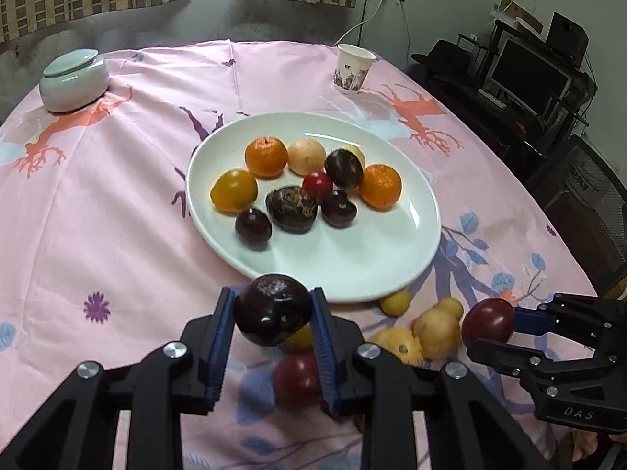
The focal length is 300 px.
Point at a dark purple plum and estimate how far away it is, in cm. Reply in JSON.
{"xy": [273, 311], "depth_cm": 11.2}
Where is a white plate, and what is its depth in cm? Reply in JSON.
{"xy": [367, 271], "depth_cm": 24.8}
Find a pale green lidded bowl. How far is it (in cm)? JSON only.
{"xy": [75, 80], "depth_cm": 37.0}
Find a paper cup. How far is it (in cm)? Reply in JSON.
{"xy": [353, 68], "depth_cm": 45.9}
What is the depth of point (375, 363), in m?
0.067
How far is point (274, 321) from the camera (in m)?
0.111
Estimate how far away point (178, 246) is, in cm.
25.0
